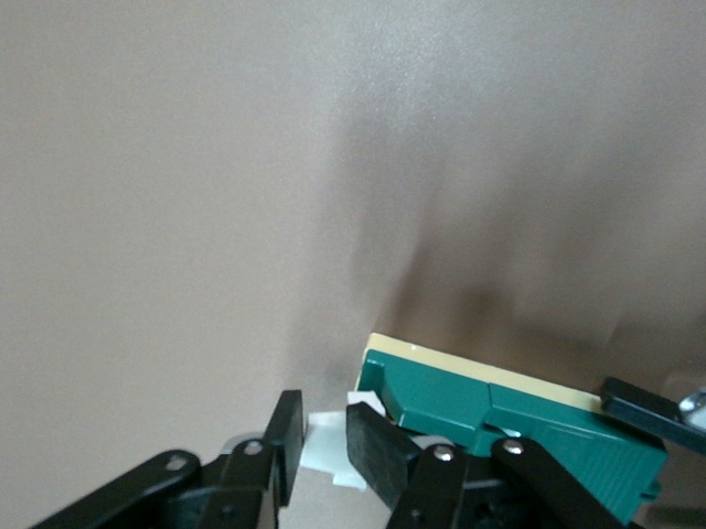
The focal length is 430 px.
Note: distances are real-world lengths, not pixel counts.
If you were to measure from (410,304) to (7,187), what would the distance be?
20.3 centimetres

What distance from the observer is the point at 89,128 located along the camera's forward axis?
0.191m

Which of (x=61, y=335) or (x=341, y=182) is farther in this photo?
(x=61, y=335)

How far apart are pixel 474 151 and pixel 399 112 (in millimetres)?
33

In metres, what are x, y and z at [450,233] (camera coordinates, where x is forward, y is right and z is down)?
(0.174, 0.039, -0.014)

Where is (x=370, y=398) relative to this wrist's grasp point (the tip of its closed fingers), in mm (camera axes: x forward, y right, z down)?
(-5, 16, -10)

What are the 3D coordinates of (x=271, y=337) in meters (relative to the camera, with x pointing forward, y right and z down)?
(0.201, -0.040, 0.034)

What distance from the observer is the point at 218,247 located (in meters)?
0.194

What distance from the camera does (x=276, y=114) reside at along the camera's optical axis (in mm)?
174

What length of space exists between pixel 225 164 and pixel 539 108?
0.128m

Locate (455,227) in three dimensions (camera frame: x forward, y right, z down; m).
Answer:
(0.173, 0.040, -0.016)

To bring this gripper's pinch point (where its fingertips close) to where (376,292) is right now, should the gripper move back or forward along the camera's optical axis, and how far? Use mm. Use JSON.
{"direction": "forward", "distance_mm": 22}

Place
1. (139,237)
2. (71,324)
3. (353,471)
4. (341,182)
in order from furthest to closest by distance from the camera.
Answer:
(71,324) > (139,237) > (341,182) > (353,471)

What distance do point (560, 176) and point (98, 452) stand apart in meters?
0.277

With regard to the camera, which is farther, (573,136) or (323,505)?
(323,505)

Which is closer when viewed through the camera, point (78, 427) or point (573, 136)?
point (573, 136)

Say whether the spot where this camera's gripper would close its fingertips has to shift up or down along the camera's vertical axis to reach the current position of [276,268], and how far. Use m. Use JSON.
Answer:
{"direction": "up", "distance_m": 0.059}

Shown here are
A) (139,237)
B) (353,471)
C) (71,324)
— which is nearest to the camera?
(353,471)

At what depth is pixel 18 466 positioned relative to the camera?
0.841ft

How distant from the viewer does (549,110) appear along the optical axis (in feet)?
0.513

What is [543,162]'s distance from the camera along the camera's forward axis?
0.161 metres

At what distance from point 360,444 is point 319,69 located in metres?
0.138

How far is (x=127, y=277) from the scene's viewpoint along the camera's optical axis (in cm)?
20.7

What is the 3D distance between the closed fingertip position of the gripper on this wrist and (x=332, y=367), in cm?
3.8

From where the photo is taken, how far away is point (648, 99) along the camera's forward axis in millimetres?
150

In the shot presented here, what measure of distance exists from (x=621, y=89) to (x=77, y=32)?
0.219 m

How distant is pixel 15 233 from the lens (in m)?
0.213
